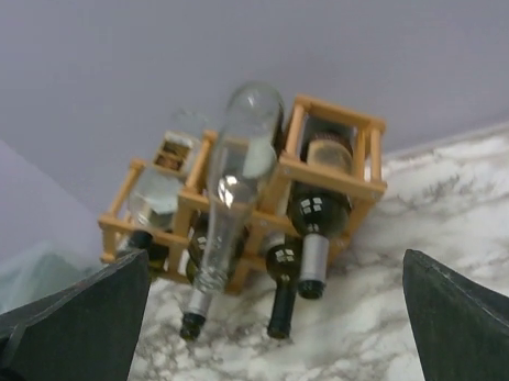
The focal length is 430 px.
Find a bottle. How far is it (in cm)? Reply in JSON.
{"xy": [284, 250], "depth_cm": 57.8}
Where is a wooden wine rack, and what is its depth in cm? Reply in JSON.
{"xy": [365, 191], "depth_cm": 48.9}
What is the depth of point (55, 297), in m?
0.10
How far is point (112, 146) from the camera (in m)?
0.88
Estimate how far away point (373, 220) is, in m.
0.69
